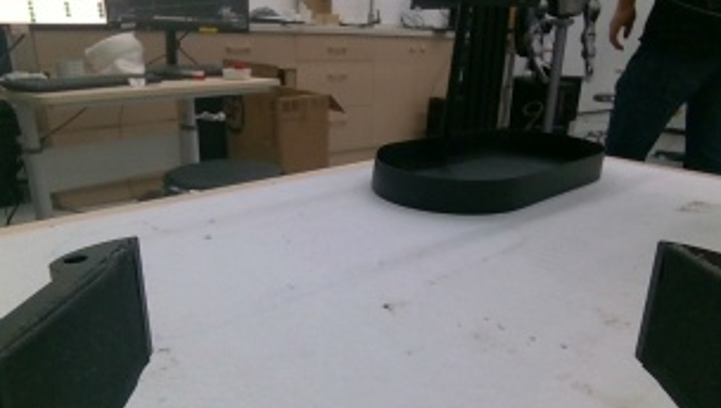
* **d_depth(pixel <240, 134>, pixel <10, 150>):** 0.41 meters.
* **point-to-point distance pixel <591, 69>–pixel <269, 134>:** 2.64 meters.
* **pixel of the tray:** <485, 167>
